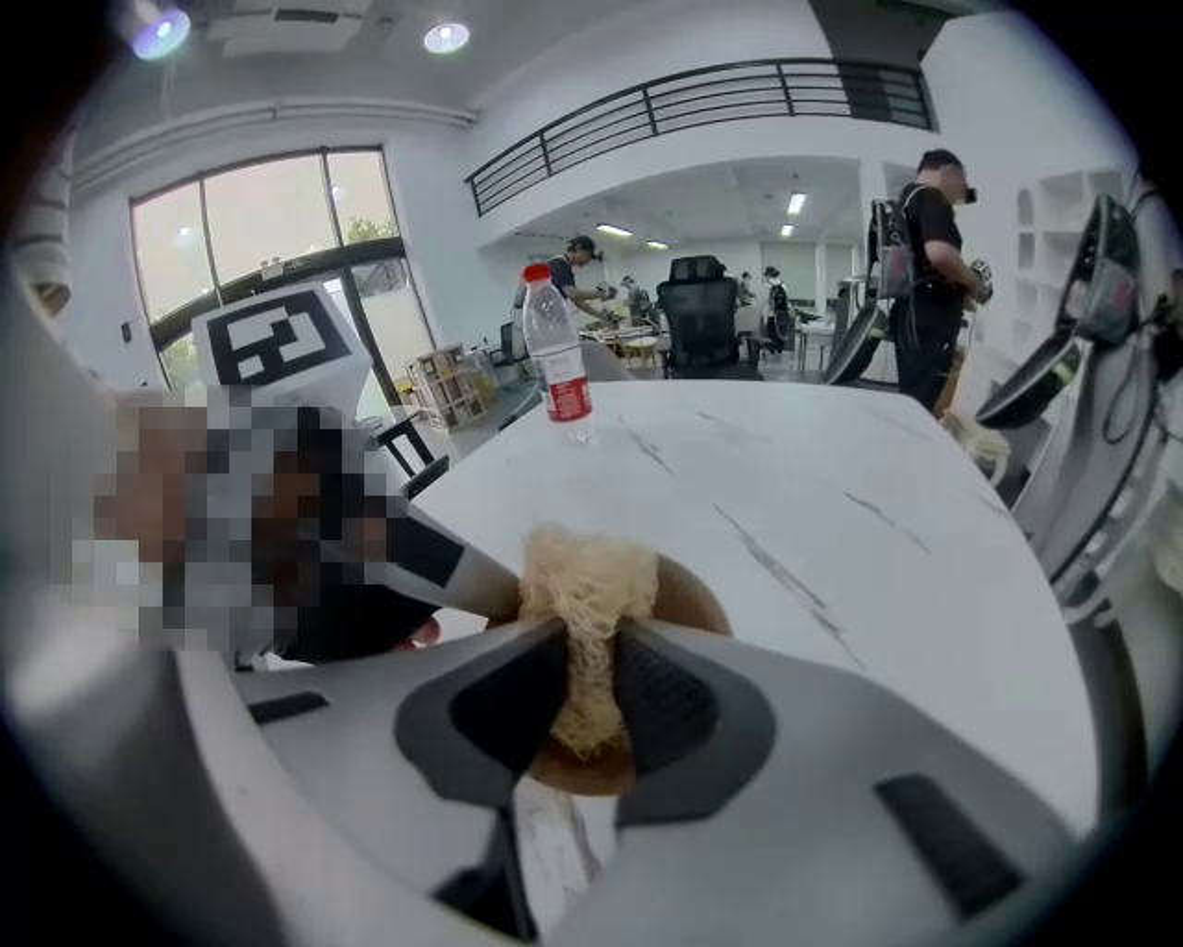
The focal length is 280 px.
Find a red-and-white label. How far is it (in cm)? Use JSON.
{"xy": [564, 380], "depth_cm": 32.3}
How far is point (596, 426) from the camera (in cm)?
41.3
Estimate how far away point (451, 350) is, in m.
2.716
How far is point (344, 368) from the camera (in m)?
0.086
